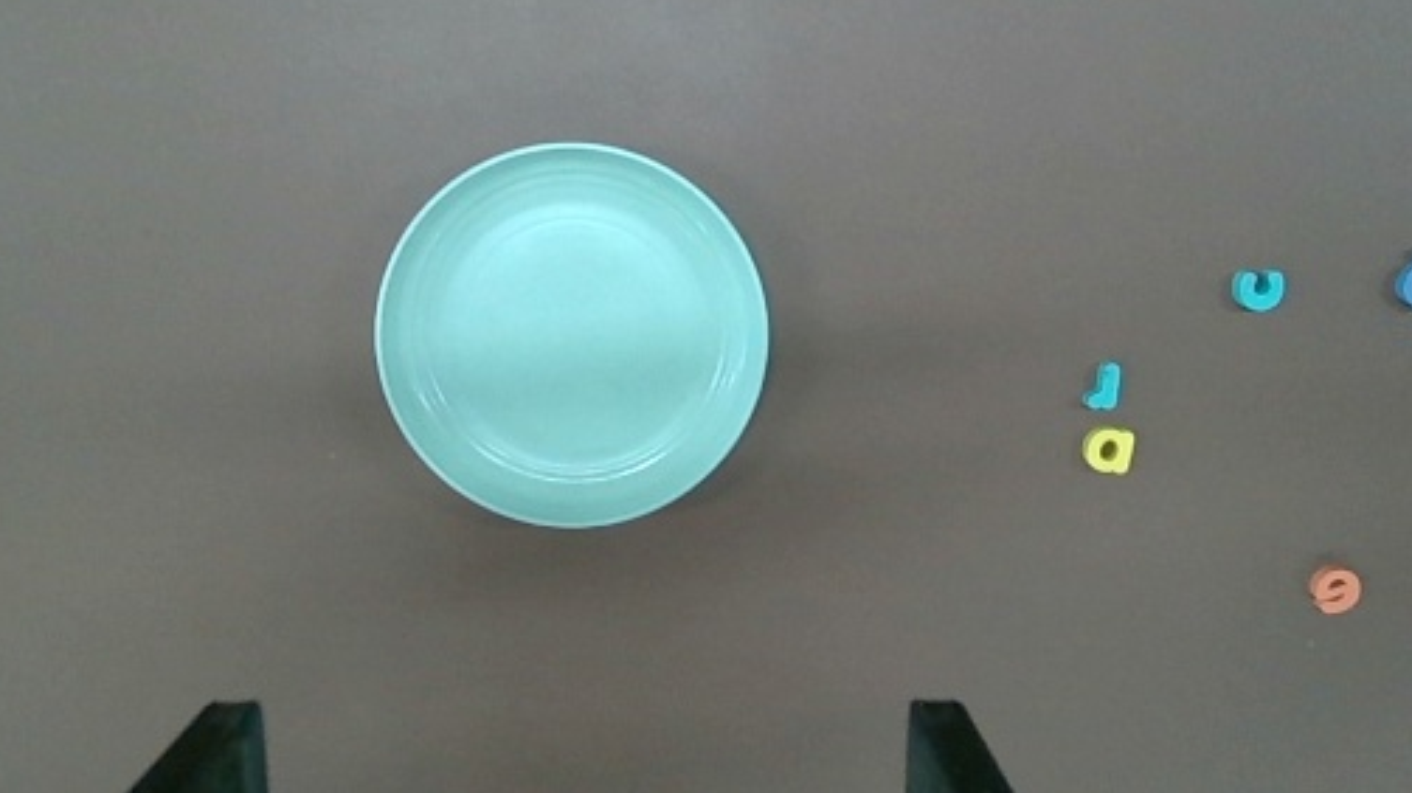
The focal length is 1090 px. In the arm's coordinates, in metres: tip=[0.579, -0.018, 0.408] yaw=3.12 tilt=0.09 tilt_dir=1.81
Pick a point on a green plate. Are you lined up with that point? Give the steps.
Green plate: pixel (572, 316)
Going straight down, the gripper lands at: (619, 292)
Gap right in the image: about -0.025 m
Gap up in the image: about -0.013 m
Image right, in the arm's axes = (cos(yaw), sin(yaw)) = (cos(3.12), sin(3.12)) = (-1.000, 0.022)
Image up, in the arm's axes = (-sin(yaw), cos(yaw)) = (-0.022, -1.000)
Move = gap right * image right + gap up * image up = -0.025 * (-1.000, 0.022) + (-0.013) * (-0.022, -1.000) = (0.025, 0.012) m
New position = tip + move = (0.579, -0.018) + (0.025, 0.012) = (0.604, -0.006) m
Length of the move = sqrt(0.025^2 + 0.012^2) = 0.028 m
Lined up (within 0.02 m)? 0.028 >= 0.02, so no
